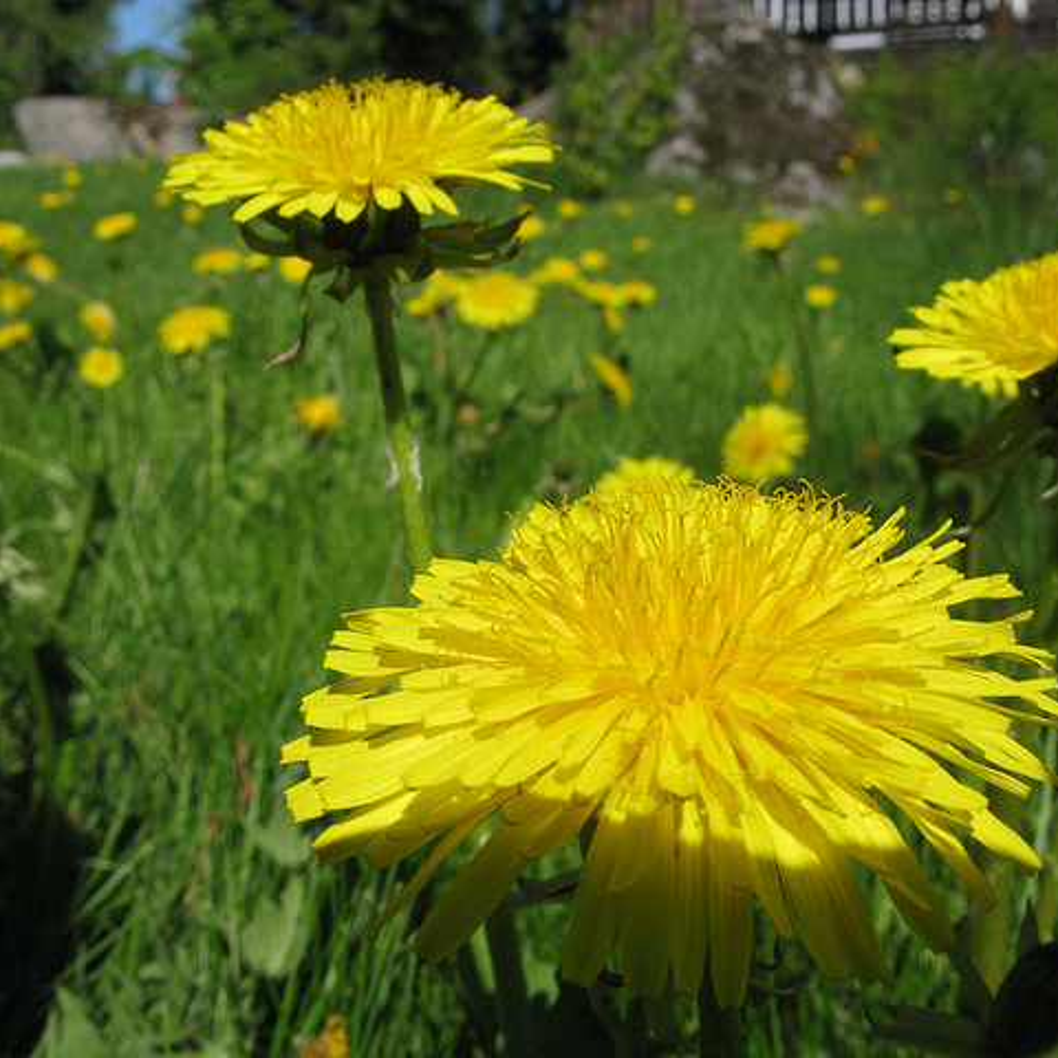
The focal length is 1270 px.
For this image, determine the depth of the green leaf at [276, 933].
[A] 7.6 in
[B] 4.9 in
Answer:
A
